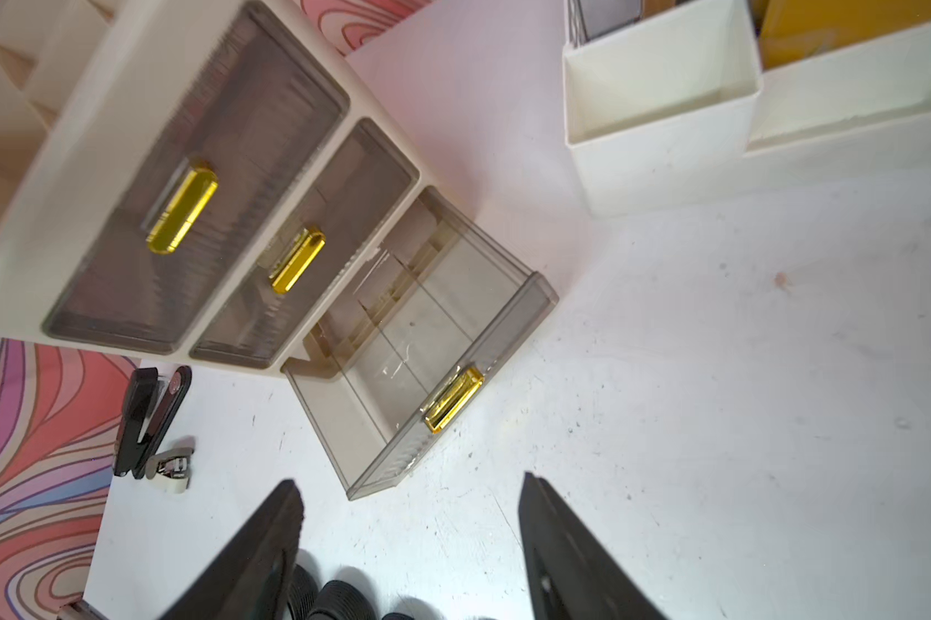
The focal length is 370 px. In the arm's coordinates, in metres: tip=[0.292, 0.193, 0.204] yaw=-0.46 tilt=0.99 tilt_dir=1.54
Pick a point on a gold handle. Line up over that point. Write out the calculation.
Gold handle: pixel (184, 209)
Where the gripper would land: (572, 475)
Error right in the picture ≈ -0.134 m
Error up in the picture ≈ 0.118 m
Picture right, in the arm's axes = (cos(yaw), sin(yaw)) = (cos(-0.46), sin(-0.46)) = (0.896, -0.444)
Picture up, in the arm's axes = (-sin(yaw), cos(yaw)) = (0.444, 0.896)
Move = error right × picture right + error up × picture up = -0.134 × (0.896, -0.444) + 0.118 × (0.444, 0.896) = (-0.068, 0.165) m
New position = tip + move = (0.292, 0.193) + (-0.068, 0.165) = (0.224, 0.358) m
Length of the move = √((-0.068)² + 0.165²) = 0.178 m
Lined up before the move (within 0.02 m)? 0.178 ≥ 0.02, so no
